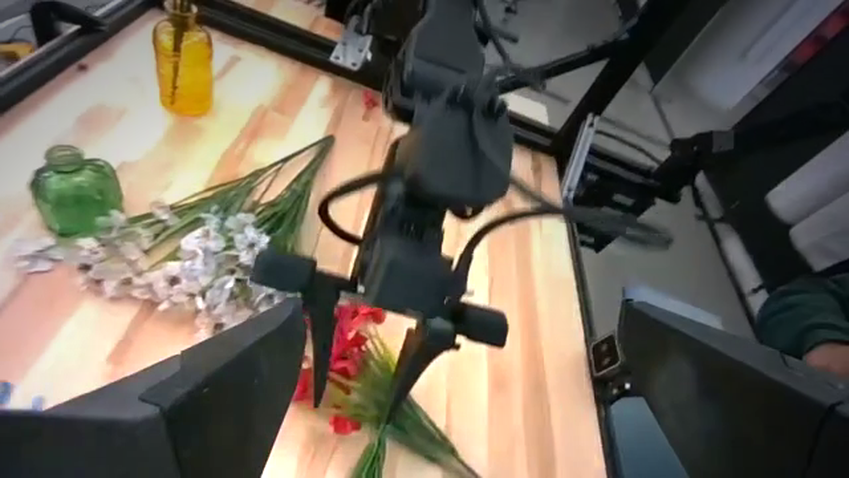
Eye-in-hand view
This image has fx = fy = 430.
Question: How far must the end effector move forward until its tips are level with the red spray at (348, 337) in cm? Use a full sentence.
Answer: The axial distance from the jaws to the red spray at (348, 337) is 26.3 cm.

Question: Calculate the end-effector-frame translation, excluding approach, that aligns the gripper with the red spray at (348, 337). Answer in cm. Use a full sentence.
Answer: To point right at the red spray at (348, 337), I need to shift 8.8 cm to the left and 17.3 cm down.

